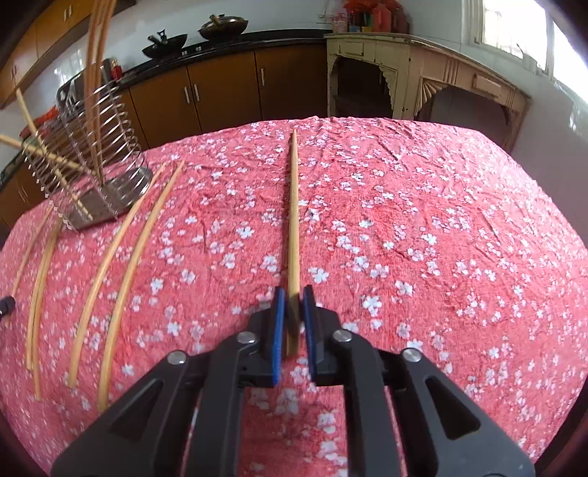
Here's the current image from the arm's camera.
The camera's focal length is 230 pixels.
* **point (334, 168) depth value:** 8 inches.
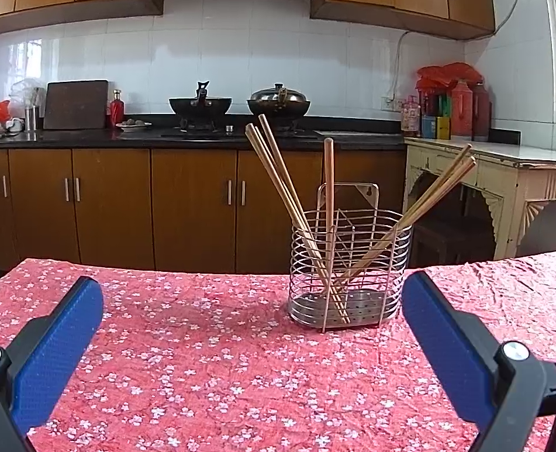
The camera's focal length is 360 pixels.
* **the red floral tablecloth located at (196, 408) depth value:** 11 inches.
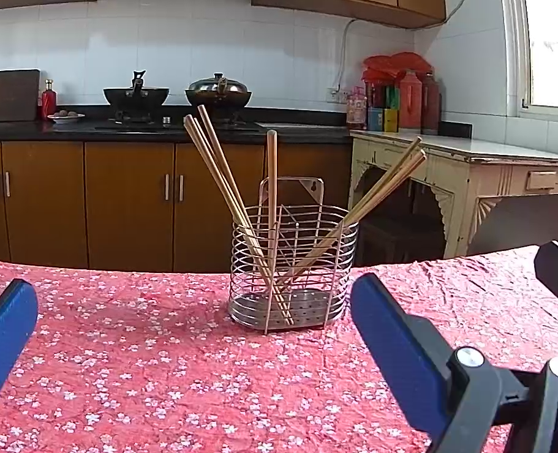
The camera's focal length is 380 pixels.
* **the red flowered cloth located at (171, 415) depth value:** 11 inches.
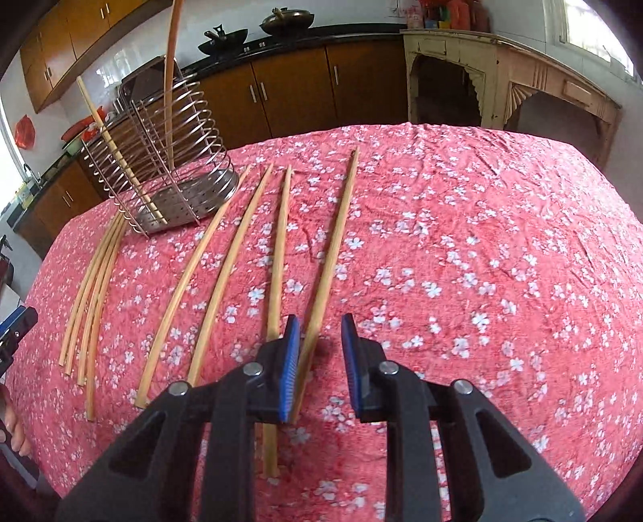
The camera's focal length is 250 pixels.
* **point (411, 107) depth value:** 41 inches.
